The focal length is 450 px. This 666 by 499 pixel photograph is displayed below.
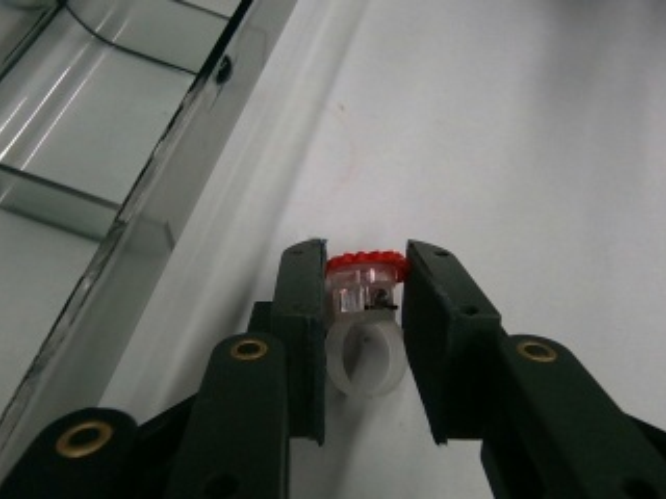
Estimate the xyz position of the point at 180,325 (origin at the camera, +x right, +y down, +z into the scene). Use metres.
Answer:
(-0.038, 0.019, 0.113)

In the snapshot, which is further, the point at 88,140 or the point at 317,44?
the point at 317,44

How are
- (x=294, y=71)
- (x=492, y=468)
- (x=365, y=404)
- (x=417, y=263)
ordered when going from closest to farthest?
(x=492, y=468), (x=417, y=263), (x=365, y=404), (x=294, y=71)

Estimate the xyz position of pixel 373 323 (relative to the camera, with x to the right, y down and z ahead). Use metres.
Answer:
(0.008, 0.015, 0.090)

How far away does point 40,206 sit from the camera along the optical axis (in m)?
0.104

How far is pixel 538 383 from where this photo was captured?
61 millimetres

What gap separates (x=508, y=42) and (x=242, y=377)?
0.551 ft

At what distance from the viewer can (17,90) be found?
127mm

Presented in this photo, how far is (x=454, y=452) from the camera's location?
11.3cm

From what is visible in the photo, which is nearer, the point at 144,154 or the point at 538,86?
the point at 144,154

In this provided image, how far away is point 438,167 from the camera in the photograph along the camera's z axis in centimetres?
14.5

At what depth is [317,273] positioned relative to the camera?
3.44 inches

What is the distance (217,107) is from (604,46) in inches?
6.52

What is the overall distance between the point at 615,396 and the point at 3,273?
0.535 ft

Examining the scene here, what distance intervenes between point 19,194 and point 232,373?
0.075 m

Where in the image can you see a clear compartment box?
[144,213]

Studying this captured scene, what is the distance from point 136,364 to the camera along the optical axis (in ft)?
0.353

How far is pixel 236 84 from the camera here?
10.8cm
